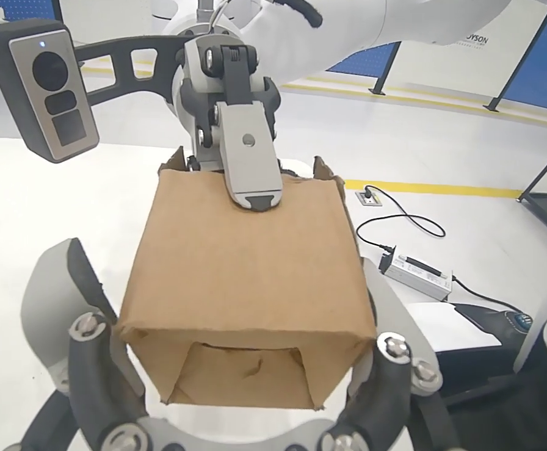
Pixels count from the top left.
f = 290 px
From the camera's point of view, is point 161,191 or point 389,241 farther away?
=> point 389,241
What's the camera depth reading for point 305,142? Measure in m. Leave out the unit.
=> 2.13
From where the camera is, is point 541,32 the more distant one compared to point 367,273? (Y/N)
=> Y
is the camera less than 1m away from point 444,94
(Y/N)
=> N
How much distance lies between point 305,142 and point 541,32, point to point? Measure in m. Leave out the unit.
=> 2.90
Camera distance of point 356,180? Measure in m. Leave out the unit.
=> 1.85
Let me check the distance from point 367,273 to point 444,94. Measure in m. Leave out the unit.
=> 3.98
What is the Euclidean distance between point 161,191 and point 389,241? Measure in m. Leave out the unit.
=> 1.48
